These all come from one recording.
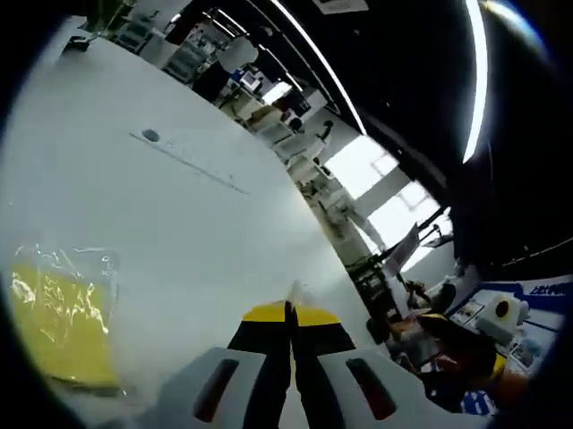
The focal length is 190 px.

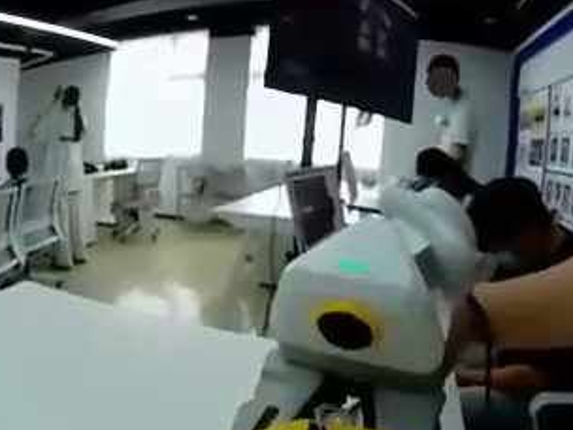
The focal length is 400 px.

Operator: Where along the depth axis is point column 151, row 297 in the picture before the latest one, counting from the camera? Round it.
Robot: 13 cm
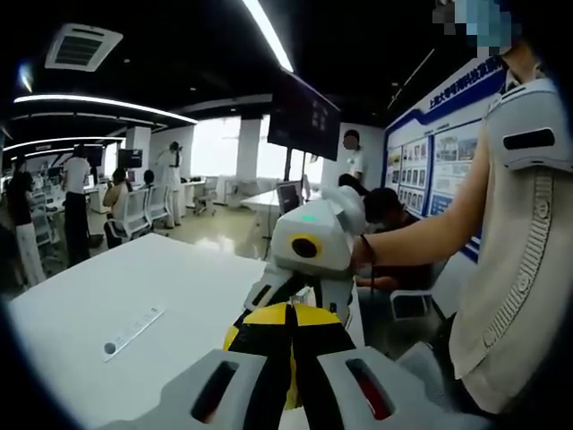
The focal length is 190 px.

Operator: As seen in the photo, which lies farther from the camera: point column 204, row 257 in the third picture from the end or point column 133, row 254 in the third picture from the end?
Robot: point column 204, row 257 in the third picture from the end
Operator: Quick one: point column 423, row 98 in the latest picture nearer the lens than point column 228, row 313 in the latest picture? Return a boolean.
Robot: false
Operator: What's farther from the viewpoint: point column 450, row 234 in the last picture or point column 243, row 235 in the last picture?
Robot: point column 243, row 235 in the last picture
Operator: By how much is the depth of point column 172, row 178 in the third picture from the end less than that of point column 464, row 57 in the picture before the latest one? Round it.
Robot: 391 cm
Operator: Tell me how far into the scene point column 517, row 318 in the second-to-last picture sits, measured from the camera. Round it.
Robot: 23 cm
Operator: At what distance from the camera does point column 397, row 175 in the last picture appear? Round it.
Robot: 315 cm
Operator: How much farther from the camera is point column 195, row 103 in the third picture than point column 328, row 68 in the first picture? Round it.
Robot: 51 cm
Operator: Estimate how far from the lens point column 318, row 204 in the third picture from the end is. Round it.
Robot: 480 cm
